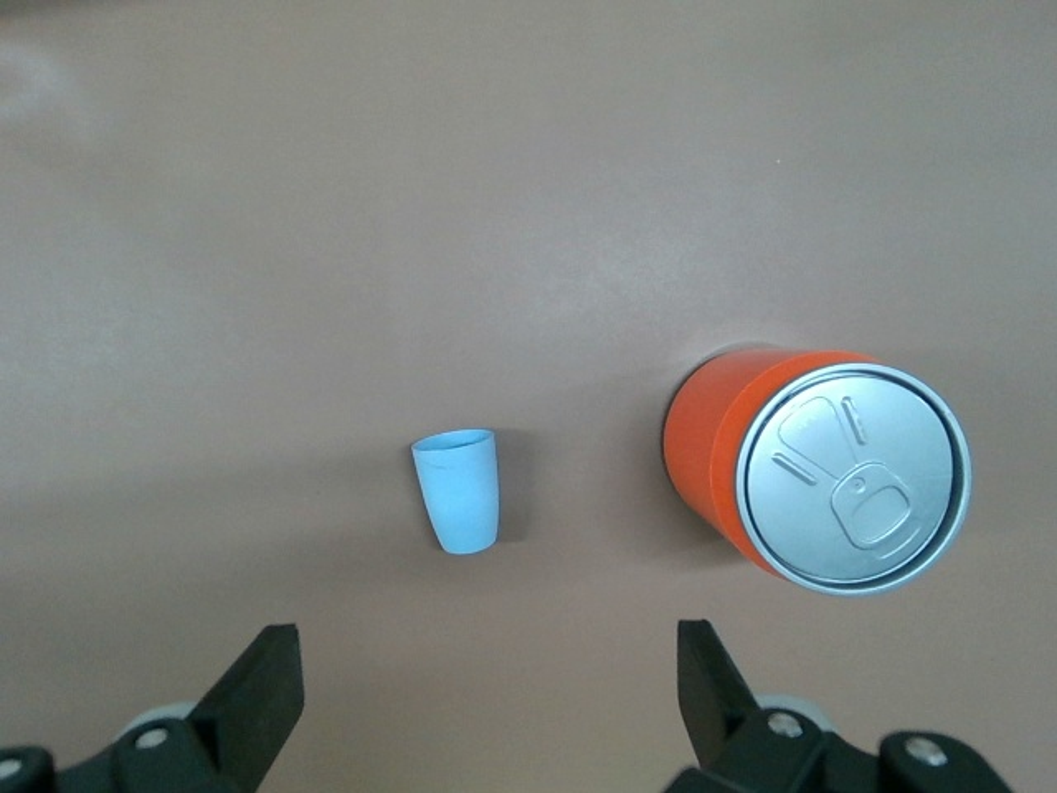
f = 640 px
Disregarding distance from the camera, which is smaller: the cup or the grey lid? The cup
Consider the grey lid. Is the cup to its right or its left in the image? Left
